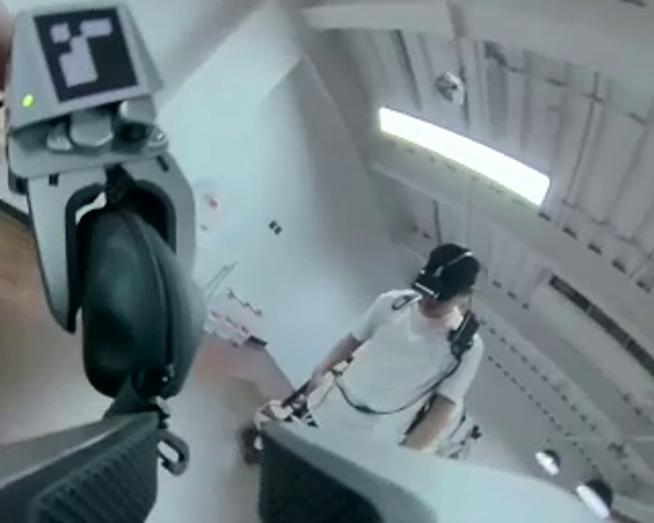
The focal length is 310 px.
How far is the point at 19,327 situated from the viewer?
1.102ft

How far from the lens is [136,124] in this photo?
14.9cm

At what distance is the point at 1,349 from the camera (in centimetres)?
27.4

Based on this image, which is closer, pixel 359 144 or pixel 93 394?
pixel 93 394

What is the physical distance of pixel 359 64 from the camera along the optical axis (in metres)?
2.795

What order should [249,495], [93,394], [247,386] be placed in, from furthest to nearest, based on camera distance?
[247,386]
[249,495]
[93,394]

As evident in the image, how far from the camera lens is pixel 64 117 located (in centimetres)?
12.5

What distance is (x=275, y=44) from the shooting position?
2058 millimetres

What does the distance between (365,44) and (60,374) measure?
3.086m

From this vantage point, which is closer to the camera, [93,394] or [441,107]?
[93,394]

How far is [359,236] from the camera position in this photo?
447.9cm

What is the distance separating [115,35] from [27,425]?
0.458 metres

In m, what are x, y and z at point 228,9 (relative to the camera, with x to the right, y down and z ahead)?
(-0.578, -1.912, 1.870)

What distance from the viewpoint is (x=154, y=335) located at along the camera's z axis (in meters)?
0.125

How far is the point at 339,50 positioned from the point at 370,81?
1.420ft

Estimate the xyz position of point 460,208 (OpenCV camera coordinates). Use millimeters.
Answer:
(1298, -496, 3092)

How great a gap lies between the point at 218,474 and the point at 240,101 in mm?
2338

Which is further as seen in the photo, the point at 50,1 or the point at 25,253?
the point at 25,253

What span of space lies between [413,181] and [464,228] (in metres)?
1.147

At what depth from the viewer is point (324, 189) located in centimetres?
359.4

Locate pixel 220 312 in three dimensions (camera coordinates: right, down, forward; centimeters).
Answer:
(-117.8, 59.5, 334.2)

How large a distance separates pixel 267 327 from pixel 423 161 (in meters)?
2.873

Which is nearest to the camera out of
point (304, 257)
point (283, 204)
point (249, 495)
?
point (249, 495)
